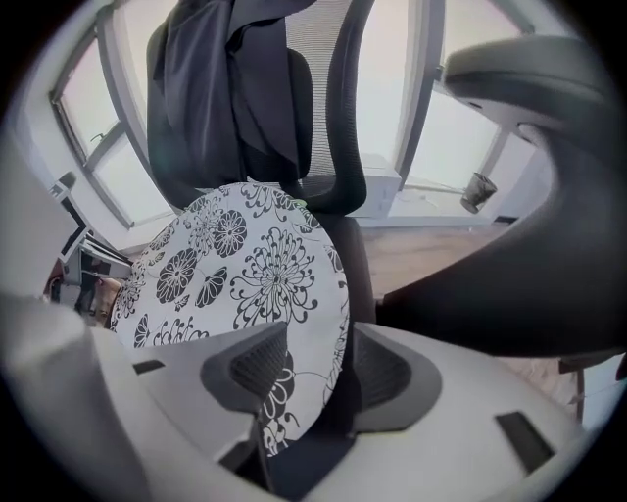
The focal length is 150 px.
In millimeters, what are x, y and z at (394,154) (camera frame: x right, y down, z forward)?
(484, -590, 750)

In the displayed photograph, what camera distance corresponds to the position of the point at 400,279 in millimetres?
641

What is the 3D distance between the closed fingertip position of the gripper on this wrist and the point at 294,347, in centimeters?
4.1

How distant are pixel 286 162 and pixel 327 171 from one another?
0.210 ft

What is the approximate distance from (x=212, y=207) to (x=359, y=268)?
0.277 metres

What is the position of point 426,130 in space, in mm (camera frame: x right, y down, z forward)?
(670, -721, 615)

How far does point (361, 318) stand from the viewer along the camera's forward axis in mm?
152

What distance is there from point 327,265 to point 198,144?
11.55 inches

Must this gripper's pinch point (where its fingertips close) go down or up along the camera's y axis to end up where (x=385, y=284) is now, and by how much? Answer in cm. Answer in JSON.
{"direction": "down", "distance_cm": 10.2}

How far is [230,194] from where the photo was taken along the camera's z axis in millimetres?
232

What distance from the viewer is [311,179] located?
8.82 inches

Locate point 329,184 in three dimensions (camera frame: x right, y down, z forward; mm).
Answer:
(24, -108, 229)

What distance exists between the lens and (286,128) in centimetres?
16.0

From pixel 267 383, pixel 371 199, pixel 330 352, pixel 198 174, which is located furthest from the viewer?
pixel 371 199

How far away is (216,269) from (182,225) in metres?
0.155

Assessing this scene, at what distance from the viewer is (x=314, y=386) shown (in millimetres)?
98

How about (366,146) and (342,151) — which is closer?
(342,151)

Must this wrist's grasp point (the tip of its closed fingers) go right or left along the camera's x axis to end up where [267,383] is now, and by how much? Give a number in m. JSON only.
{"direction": "left", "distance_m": 0.026}

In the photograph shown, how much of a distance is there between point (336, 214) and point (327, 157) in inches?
4.13

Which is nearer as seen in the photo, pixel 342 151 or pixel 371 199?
pixel 342 151

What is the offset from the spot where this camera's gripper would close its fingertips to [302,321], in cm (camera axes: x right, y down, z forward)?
(-0.6, 1.5, 2.9)

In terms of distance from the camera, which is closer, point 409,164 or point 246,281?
point 246,281

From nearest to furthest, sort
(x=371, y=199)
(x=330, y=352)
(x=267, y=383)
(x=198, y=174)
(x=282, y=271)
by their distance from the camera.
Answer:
(x=267, y=383) < (x=330, y=352) < (x=282, y=271) < (x=198, y=174) < (x=371, y=199)

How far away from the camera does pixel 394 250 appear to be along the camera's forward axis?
73.6cm

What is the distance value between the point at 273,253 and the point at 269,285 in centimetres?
4.4

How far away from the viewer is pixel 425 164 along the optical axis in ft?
2.604

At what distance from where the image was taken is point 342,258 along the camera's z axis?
0.668 feet
